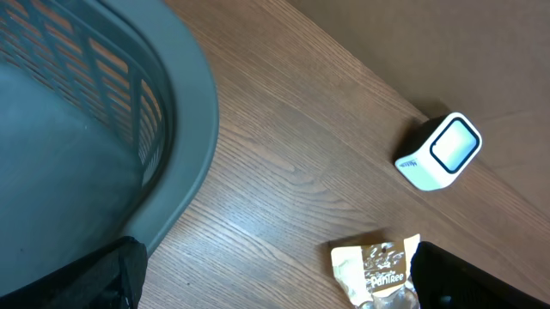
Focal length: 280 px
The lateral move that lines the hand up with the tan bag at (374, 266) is 14.8cm right.
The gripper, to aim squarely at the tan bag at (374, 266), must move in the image down.
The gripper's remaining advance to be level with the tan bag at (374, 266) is 23.3cm.
